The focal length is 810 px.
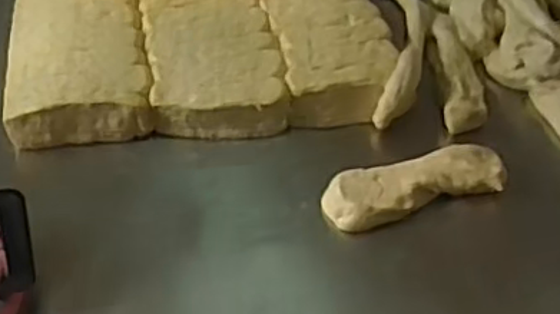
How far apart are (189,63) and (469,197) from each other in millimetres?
266

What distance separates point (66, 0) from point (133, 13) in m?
0.07

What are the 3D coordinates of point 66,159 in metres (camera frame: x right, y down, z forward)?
(-0.194, 0.003, 0.726)

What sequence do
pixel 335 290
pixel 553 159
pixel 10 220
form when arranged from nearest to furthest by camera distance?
1. pixel 10 220
2. pixel 335 290
3. pixel 553 159

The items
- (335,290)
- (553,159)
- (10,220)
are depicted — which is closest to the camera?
(10,220)

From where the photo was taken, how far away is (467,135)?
748 millimetres

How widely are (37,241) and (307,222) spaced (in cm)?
21.7

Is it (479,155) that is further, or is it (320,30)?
(320,30)

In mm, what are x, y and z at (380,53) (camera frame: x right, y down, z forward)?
(90, -93, 749)

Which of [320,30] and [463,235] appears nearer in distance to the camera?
[463,235]

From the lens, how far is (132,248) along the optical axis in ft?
2.10

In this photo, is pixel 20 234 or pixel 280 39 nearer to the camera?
pixel 20 234

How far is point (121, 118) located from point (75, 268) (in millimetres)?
150

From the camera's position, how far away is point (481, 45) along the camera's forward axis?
793 millimetres

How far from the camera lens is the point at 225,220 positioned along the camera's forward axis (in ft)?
2.17

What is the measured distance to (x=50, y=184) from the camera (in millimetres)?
693

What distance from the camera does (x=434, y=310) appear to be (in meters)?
0.62

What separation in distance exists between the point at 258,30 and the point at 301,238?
220 millimetres

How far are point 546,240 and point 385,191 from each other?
0.12 meters

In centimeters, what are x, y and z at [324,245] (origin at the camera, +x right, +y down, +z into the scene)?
(3.4, 6.9, 65.0)

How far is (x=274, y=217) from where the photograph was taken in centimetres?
66.4

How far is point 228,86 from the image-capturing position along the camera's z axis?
0.72 m

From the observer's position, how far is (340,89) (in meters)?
0.72
